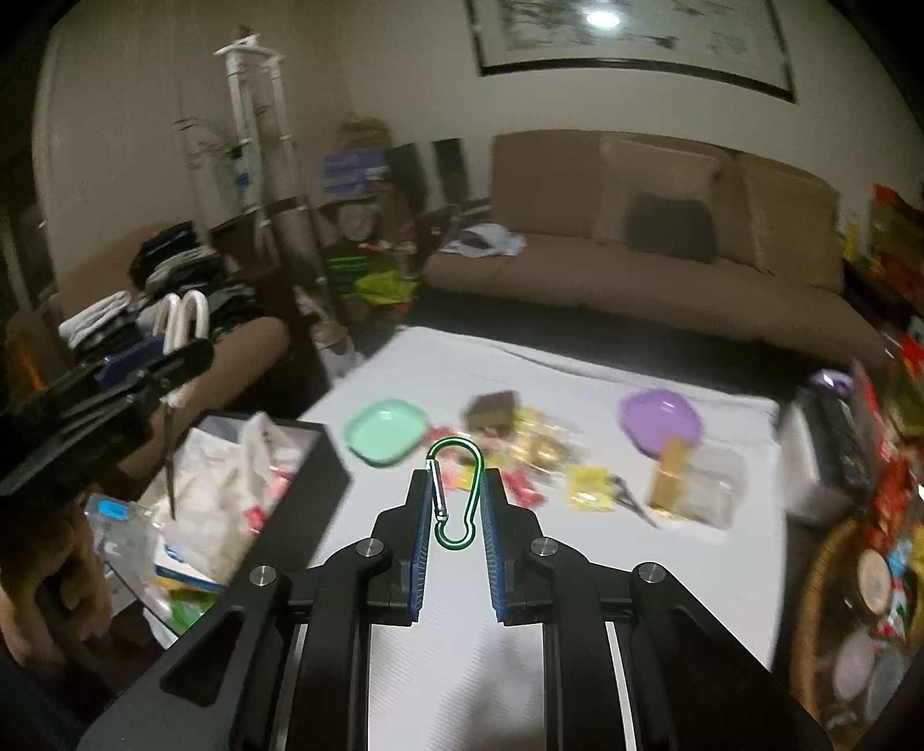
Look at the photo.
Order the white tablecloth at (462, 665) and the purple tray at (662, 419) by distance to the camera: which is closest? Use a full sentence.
For the white tablecloth at (462, 665) versus the purple tray at (662, 419), closer to the camera is the white tablecloth.
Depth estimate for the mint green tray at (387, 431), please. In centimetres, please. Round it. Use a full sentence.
In camera coordinates, the mint green tray at (387, 431) has a depth of 59 centimetres.
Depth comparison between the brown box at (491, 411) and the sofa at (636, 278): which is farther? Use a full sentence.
Seen from the camera, of the brown box at (491, 411) and the sofa at (636, 278) the further one is the sofa.
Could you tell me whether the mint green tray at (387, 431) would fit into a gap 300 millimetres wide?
Yes
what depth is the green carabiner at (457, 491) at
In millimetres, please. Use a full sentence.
The green carabiner at (457, 491) sits 474 millimetres from the camera.
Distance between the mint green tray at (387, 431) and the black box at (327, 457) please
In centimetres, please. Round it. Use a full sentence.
Measured in 3D, the distance from the mint green tray at (387, 431) to the black box at (327, 457) is 15 centimetres.
